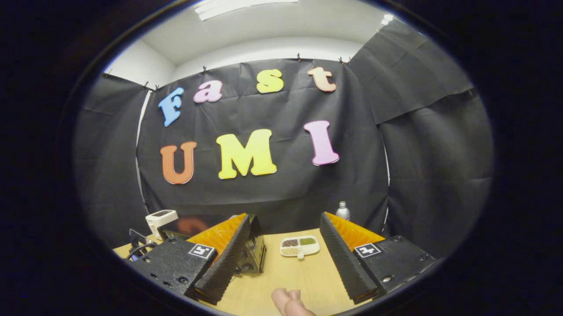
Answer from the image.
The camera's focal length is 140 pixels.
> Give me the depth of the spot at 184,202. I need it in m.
It's about 0.746 m away.
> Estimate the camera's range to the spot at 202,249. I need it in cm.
The depth is 6.2 cm.
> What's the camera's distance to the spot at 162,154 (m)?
The depth is 0.754 m.
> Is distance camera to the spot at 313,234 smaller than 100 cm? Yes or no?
Yes.
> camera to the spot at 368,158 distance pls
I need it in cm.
The depth is 84.2 cm.
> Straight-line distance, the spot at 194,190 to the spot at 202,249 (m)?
~0.895 m
